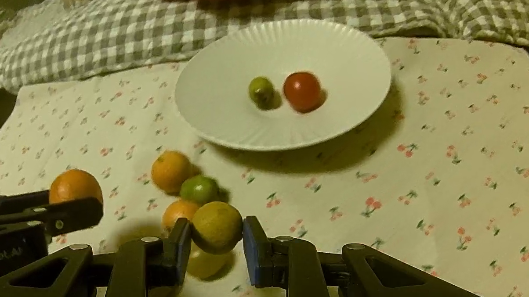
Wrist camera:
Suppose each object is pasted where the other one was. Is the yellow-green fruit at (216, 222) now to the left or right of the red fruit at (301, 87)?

Right

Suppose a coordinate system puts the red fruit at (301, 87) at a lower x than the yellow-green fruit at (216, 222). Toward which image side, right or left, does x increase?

Left

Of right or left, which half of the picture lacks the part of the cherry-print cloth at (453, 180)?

Left

